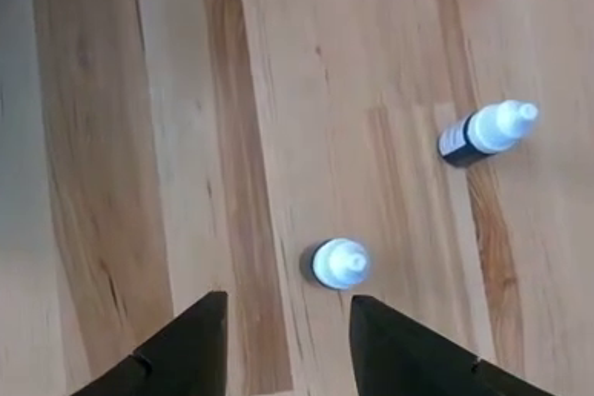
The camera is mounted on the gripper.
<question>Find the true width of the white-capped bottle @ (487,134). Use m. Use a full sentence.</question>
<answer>Side to side, the width of the white-capped bottle @ (487,134) is about 0.017 metres.</answer>
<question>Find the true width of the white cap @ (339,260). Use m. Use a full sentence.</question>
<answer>Side to side, the width of the white cap @ (339,260) is about 0.021 metres.</answer>
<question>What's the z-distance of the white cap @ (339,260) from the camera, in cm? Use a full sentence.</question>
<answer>The z-distance from the camera to the white cap @ (339,260) is 16.9 centimetres.</answer>
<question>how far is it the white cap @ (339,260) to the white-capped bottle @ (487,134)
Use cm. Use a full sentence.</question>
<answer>In the real scene, the white cap @ (339,260) and the white-capped bottle @ (487,134) are separated by 7.5 centimetres, point to point.</answer>
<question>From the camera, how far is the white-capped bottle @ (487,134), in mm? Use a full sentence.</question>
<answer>In camera coordinates, the white-capped bottle @ (487,134) has a depth of 184 millimetres.</answer>
